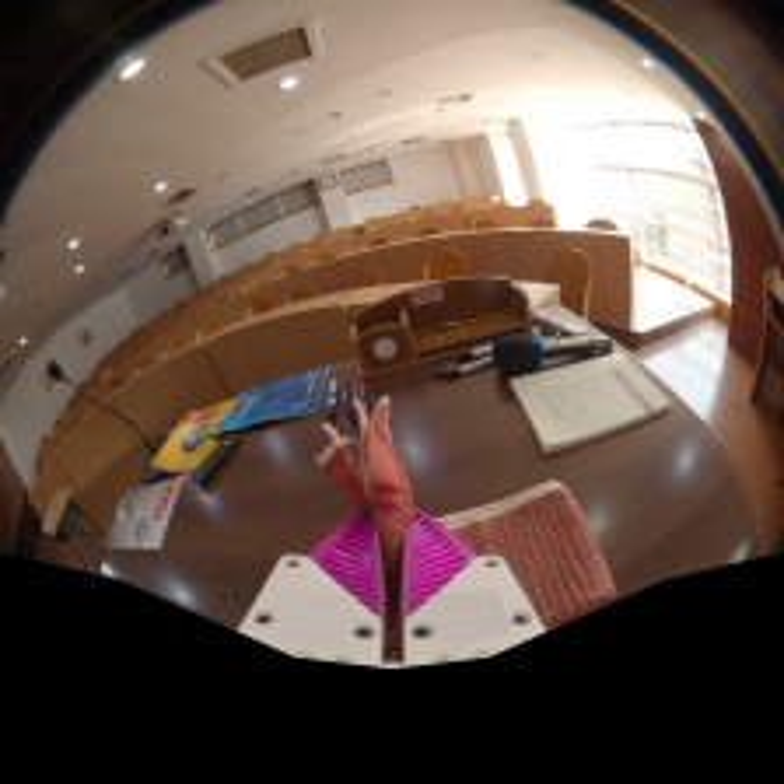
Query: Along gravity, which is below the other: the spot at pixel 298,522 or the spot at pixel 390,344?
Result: The spot at pixel 298,522
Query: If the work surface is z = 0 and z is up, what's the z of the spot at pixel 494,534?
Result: 32 millimetres
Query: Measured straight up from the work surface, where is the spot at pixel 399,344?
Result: 56 millimetres
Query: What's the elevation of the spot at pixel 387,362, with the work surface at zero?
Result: 24 millimetres
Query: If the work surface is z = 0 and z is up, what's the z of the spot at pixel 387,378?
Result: 0 millimetres
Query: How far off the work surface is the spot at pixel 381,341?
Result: 74 millimetres
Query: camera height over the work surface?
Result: 328 millimetres
